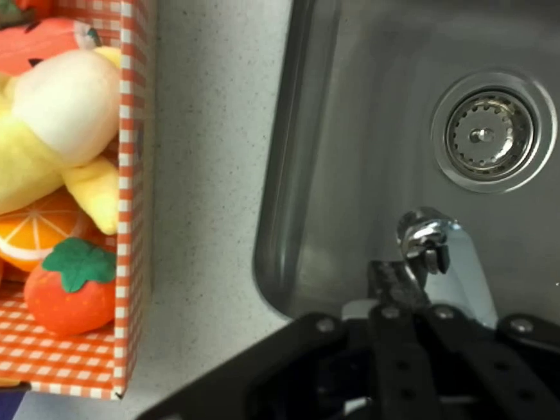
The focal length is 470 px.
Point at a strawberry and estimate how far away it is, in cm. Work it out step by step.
Location: (71, 283)
Edge pixels: (68, 335), (70, 238)
Size in the image = sqrt((70 - 68)**2 + (335 - 238)**2) = 97 px
Real size ~ 5.4 cm
Distance = focal length * real size / size in the image = 470 * 5.4 / 97 = 26.2 cm
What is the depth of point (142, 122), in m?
0.248
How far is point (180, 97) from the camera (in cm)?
30.7
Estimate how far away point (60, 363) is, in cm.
25.5
